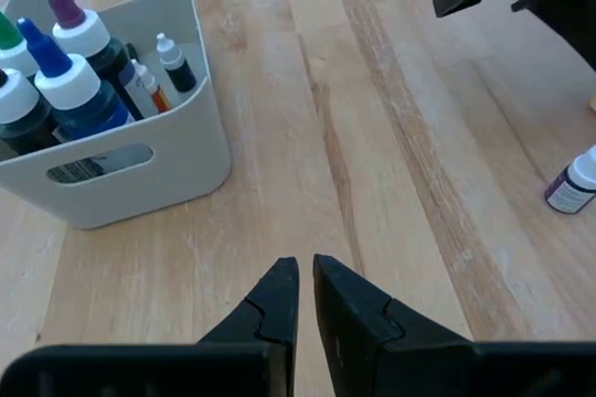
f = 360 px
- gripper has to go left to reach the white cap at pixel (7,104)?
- Yes
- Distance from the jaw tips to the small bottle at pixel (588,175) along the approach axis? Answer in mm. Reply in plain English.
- Only counting the approach direction, the small bottle at pixel (588,175) is forward of the fingertip plane by 69 mm.
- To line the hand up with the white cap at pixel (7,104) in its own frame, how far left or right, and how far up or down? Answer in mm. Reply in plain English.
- In the gripper's frame, pointing the fingers straight at the white cap at pixel (7,104) calls for a shift of 142 mm to the left and 41 mm up.
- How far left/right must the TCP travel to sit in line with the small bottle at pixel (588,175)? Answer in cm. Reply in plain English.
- Seen from the wrist camera, the small bottle at pixel (588,175) is offset from the fingertips by 14.4 cm to the right.
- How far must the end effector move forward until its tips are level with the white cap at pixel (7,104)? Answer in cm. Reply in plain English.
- Counting only the direction the gripper points, the white cap at pixel (7,104) is ahead of the jaw tips by 8.6 cm.
